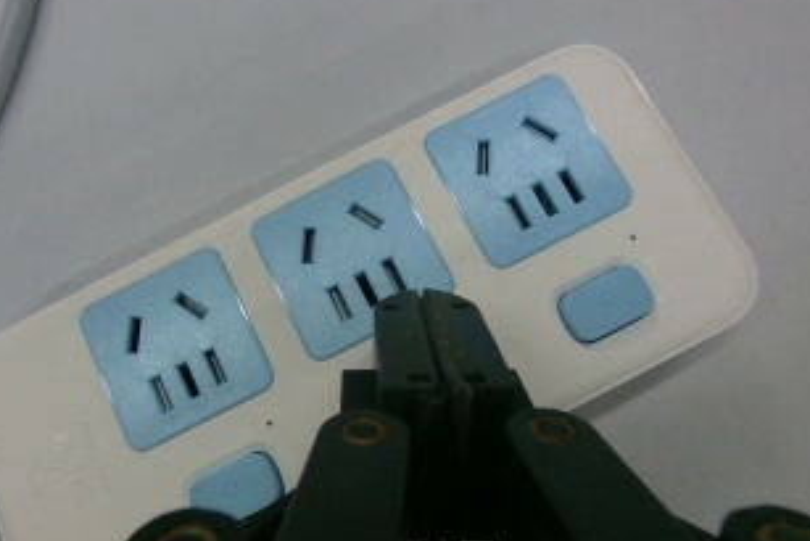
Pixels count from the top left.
Straight-line distance, the blue switch at 605,302 to the power strip at 344,325: 53 millimeters.
The span of the blue switch at 605,302 from edge to edge is 12 millimeters.
Taking its longest dimension, the blue switch at 605,302 measures about 18 millimeters.
